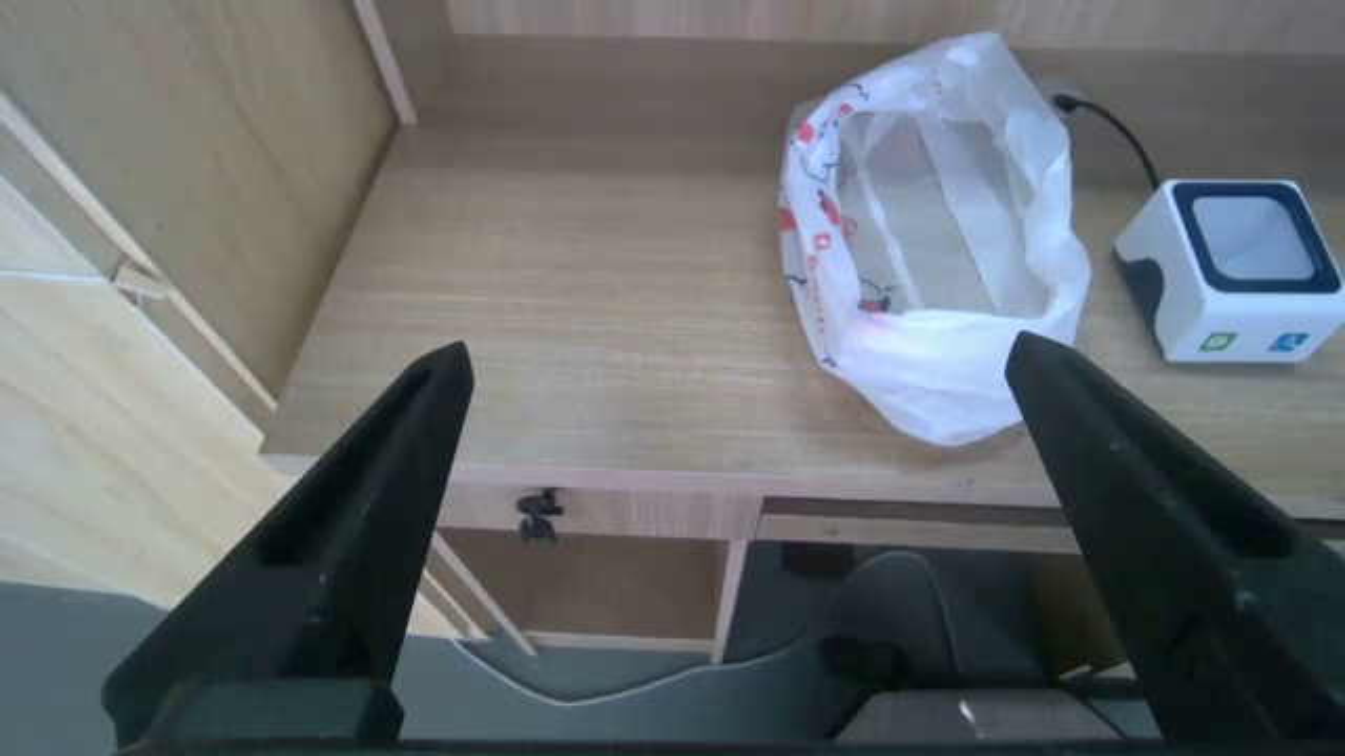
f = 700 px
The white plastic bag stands 9.6cm high.
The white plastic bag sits 55.7cm from the camera.
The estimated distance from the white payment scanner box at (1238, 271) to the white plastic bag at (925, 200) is 21.0cm.
